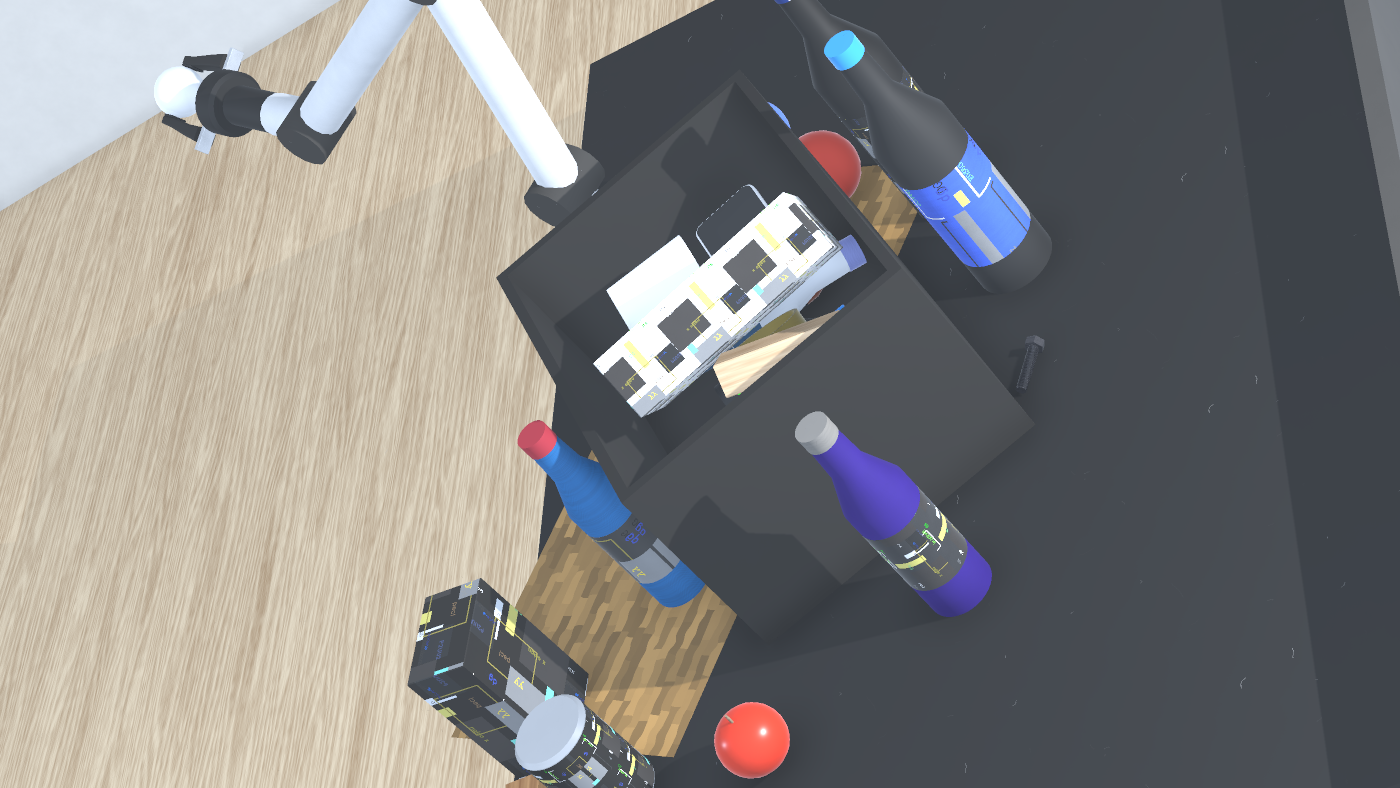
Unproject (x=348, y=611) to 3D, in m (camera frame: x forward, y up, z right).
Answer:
(4.476, -0.352, -0.569)

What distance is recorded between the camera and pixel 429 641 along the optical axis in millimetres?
2413

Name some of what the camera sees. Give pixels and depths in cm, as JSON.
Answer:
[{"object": "cup", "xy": [652, 281], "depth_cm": 251.1}, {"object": "bolt", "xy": [1029, 361], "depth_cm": 241.1}]

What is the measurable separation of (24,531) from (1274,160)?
3403mm

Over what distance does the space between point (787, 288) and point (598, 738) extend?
0.411 meters

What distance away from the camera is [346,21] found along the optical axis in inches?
227.17

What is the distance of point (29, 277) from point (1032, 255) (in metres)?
3.850

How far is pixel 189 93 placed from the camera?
3.033 m

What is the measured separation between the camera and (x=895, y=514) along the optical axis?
2207 millimetres

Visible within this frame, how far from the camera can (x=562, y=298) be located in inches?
103.14

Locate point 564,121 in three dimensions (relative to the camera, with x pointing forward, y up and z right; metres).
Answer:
(5.009, 0.494, -0.246)

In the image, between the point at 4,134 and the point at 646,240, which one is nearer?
the point at 646,240

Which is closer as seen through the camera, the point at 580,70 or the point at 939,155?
the point at 939,155

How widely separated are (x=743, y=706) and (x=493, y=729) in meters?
0.261

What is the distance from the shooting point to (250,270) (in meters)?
5.361

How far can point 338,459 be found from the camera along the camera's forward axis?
476.8 centimetres

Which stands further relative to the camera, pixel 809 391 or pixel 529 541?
pixel 529 541

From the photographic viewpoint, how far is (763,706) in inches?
90.21
